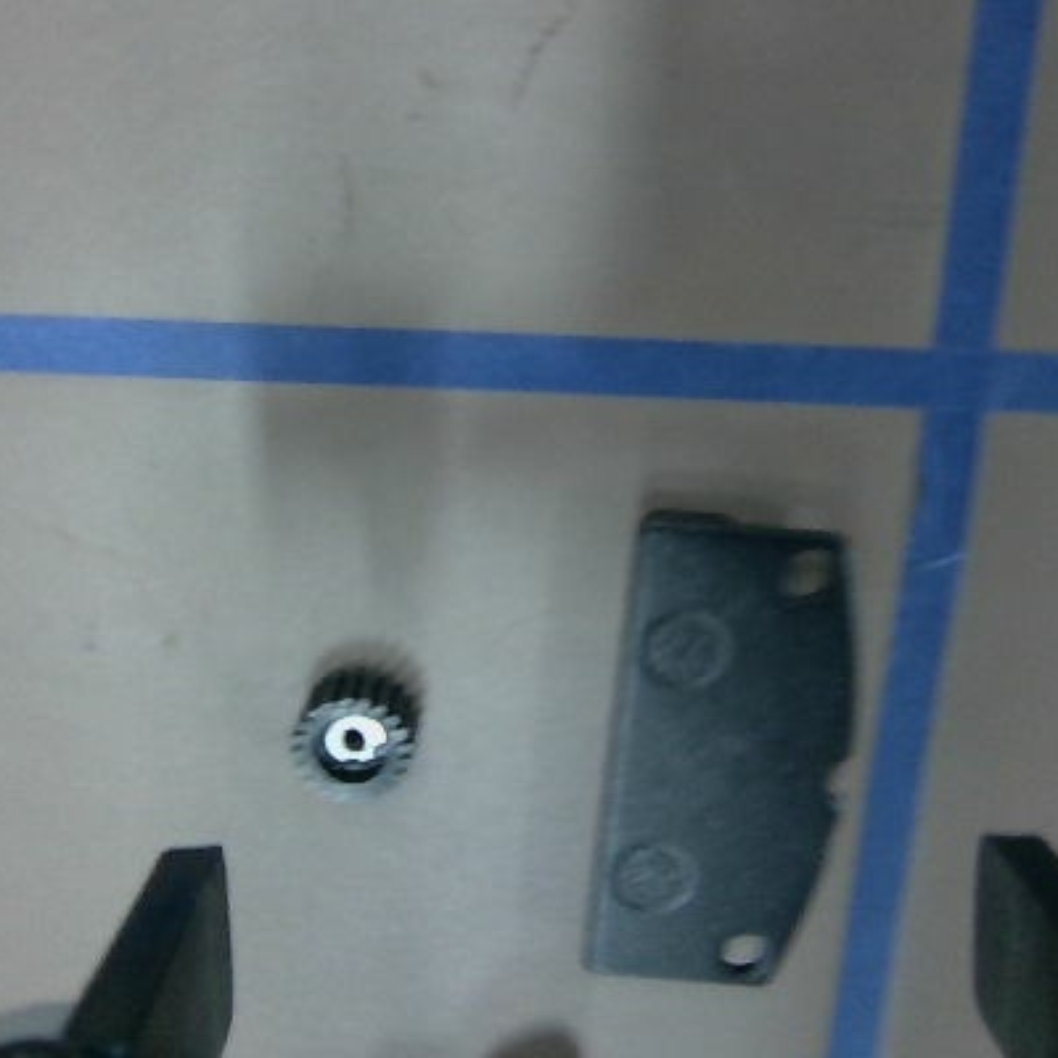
will need to grip the small bearing gear at (353,739), how wide is it
In centimetres, please. Return JSON.
Answer:
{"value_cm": 2.1}
